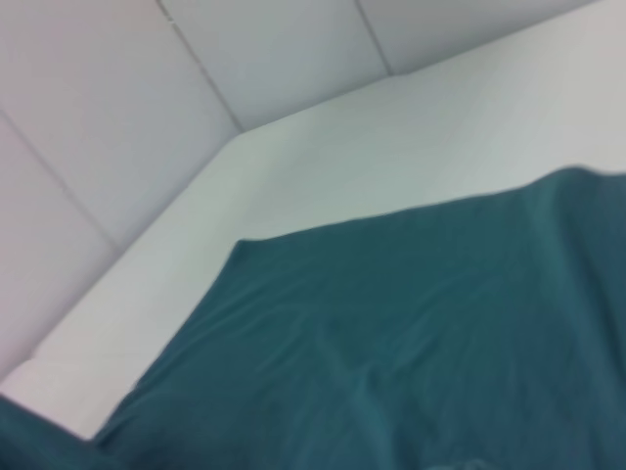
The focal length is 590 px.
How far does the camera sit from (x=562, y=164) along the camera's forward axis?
1.767 feet

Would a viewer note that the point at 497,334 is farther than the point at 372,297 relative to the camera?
No

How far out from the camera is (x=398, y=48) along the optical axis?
960 millimetres

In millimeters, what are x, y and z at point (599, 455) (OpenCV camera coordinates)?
(145, 113, 309)

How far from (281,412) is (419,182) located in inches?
12.09

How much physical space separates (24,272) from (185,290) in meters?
0.297

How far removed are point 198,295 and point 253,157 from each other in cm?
39.6

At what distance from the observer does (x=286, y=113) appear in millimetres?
1144

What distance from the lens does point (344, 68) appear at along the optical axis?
1.026 m

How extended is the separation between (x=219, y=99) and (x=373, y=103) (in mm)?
387

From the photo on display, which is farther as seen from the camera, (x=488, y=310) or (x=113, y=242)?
(x=113, y=242)

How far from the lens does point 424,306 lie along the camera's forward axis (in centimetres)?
47.7

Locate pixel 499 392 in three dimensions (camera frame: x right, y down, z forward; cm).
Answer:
(11.3, 9.7, 37.3)

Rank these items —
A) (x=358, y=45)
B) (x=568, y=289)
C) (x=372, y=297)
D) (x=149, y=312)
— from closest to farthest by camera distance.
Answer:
(x=568, y=289)
(x=372, y=297)
(x=149, y=312)
(x=358, y=45)

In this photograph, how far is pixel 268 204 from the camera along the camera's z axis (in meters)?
0.836

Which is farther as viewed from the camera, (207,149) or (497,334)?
(207,149)

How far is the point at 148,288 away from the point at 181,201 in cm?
27.8

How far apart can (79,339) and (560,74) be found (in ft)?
2.253

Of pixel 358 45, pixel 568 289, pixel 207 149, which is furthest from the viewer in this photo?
pixel 207 149

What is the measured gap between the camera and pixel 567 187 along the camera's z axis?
49.1 cm

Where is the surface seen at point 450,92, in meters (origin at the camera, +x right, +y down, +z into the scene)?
(0.180, -0.197, 0.809)

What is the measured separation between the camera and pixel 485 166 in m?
0.607

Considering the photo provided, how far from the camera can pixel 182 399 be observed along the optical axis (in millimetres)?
548
